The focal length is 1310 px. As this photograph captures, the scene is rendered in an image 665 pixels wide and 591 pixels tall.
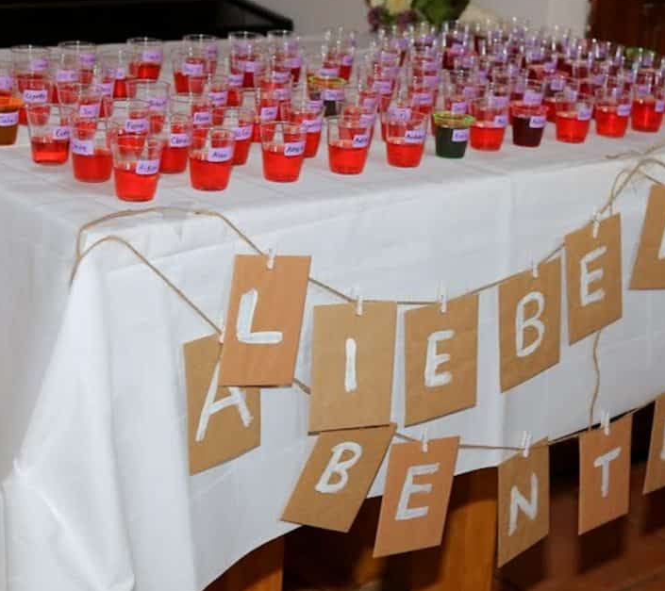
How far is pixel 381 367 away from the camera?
1.64 meters

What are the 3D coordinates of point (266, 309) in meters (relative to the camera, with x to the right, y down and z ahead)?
(-0.08, 0.02, 1.53)

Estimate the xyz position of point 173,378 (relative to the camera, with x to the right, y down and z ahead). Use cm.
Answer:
(-18, 9, 148)

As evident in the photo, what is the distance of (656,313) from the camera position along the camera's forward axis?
206 centimetres

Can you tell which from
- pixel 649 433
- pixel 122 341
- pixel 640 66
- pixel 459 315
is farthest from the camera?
pixel 649 433

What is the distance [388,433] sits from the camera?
170 cm

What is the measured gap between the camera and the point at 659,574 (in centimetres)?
265

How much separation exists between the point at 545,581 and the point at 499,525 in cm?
82

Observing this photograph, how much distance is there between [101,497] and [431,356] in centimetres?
49

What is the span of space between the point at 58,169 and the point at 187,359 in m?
0.34

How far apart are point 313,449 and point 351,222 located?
0.94ft

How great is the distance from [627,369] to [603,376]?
58 mm

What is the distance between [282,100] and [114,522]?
701 mm

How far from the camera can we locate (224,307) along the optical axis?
153 cm

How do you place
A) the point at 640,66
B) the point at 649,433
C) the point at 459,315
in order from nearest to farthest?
the point at 459,315
the point at 640,66
the point at 649,433

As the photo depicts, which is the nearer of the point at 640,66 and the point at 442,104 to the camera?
the point at 442,104

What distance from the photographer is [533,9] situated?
11.2 feet

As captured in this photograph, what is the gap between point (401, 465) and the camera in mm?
1731

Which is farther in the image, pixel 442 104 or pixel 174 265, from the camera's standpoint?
pixel 442 104

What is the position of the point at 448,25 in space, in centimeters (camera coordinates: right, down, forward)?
(26, -59, 288)

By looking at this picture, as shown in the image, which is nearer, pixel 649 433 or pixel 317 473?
pixel 317 473

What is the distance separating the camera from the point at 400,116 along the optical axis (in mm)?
1803

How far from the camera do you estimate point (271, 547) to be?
1782mm
